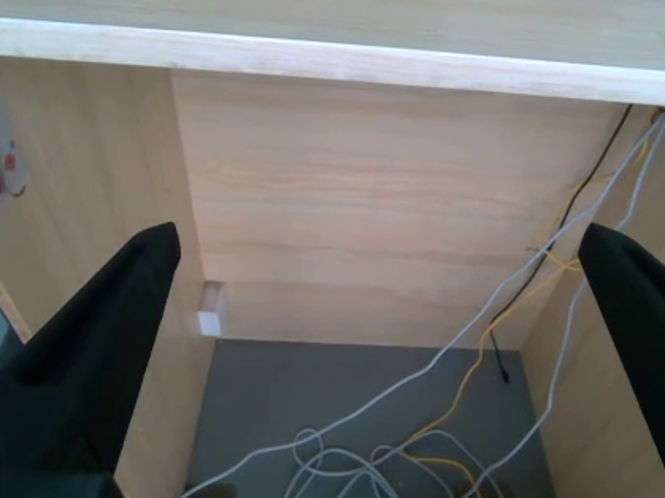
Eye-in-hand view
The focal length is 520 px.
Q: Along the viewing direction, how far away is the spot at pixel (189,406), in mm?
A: That's 1017 mm.
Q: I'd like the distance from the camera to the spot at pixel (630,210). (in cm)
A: Maybe 85.9 cm.
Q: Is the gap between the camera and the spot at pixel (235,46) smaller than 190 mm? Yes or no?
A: No.
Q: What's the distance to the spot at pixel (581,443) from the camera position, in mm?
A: Estimated at 972 mm.
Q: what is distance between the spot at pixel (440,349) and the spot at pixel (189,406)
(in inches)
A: It's about 22.5 in.
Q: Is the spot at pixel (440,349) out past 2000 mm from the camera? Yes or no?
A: No.
